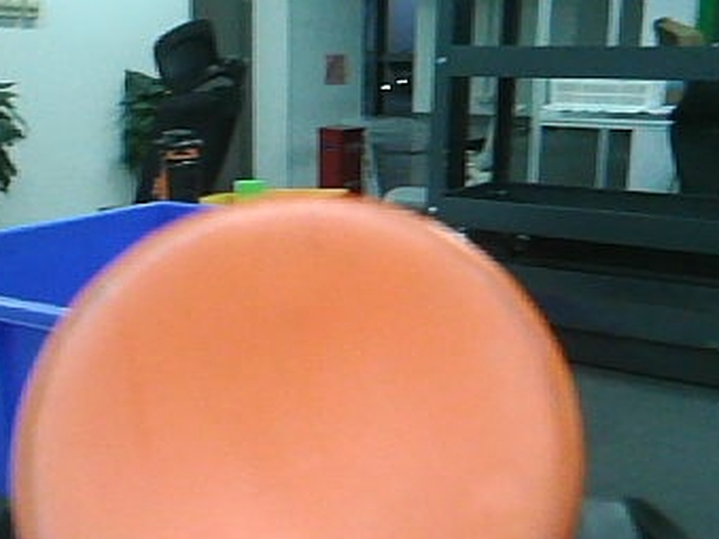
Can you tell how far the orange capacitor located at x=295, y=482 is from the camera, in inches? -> 3.4 in from the camera.
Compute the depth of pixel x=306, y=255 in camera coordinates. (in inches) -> Approximately 3.8 in.
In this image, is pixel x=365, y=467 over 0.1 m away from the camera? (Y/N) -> N
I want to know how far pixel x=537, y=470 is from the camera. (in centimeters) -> 8.4 cm, roughly.
